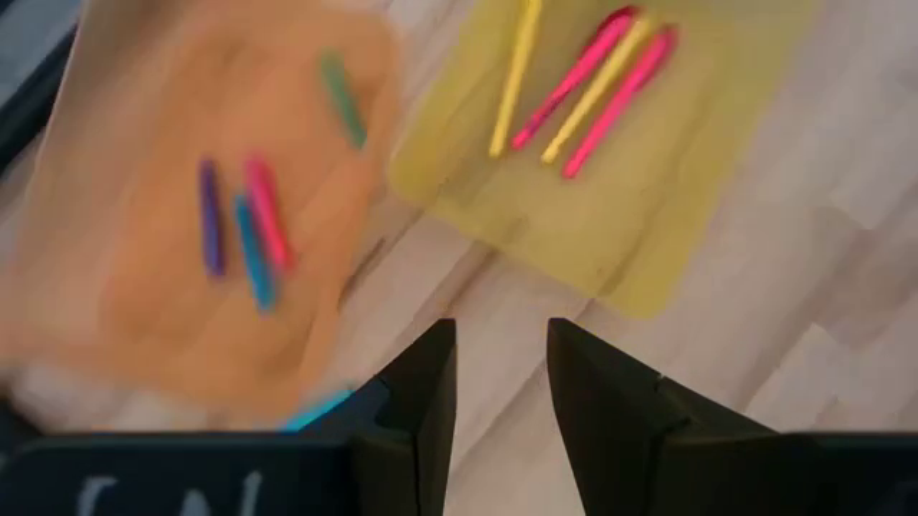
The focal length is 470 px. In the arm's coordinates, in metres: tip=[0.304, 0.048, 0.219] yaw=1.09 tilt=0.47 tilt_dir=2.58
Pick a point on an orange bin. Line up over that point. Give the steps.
Orange bin: pixel (151, 265)
Where the gripper would land: (466, 327)
Error right in the picture ≈ -0.228 m
Error up in the picture ≈ 0.046 m
Picture right, in the arm's axes = (cos(yaw), sin(yaw)) = (cos(1.09), sin(1.09)) = (0.462, 0.887)
Picture up, in the arm's axes = (-sin(yaw), cos(yaw)) = (-0.887, 0.462)
Move = error right × picture right + error up × picture up = -0.228 × (0.462, 0.887) + 0.046 × (-0.887, 0.462) = (-0.146, -0.181) m
Goal = tip + move = (0.304, 0.048) + (-0.146, -0.181) = (0.158, -0.133) m
Length of the move = √((-0.146)² + (-0.181)²) = 0.233 m
Lined up already (within 0.02 m)? 0.233 ≥ 0.02, so no
